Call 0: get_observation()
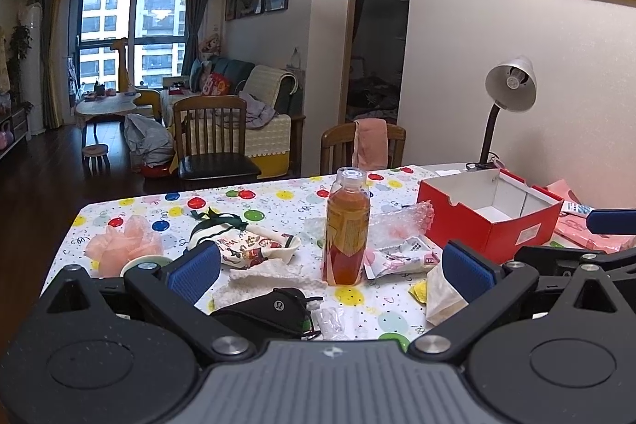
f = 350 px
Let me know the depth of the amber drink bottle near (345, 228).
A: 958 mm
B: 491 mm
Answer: B: 491 mm
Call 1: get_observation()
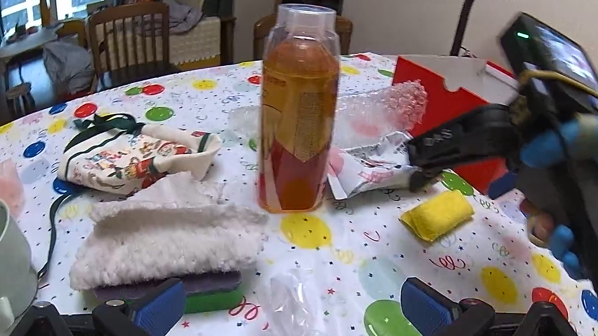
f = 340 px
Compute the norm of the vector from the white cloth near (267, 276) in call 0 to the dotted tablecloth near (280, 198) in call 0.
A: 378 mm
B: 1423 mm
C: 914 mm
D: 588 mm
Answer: A: 378 mm
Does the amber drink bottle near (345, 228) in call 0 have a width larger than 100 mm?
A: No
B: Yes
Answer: A: No
